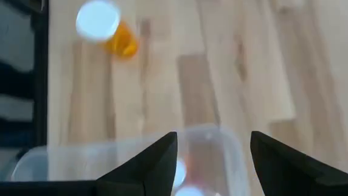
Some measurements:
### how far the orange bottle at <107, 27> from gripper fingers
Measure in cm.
16.6 centimetres

